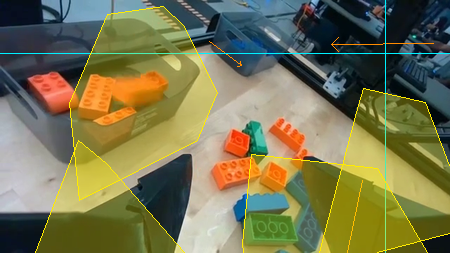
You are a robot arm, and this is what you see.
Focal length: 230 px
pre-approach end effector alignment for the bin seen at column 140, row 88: 0.127 metres to the left; 0.001 metres up
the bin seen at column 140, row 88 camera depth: 0.307 metres
